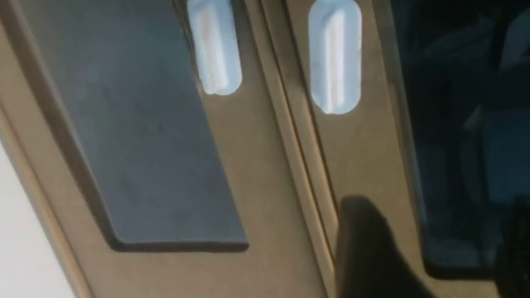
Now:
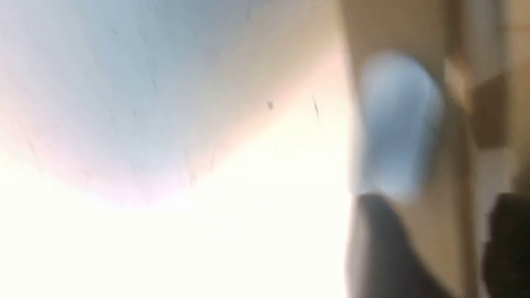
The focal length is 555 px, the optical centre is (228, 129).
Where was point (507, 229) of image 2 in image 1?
on the gripper
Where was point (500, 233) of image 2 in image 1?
on the gripper
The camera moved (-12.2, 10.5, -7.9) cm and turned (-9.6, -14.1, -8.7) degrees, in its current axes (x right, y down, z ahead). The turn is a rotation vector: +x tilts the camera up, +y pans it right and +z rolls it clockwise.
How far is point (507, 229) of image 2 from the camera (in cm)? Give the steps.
In image 1: it moves with the camera, so can't triangulate
Estimated depth ≈ 11.0 cm
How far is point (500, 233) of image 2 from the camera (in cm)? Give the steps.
In image 1: it moves with the camera, so can't triangulate
Estimated depth ≈ 11.3 cm
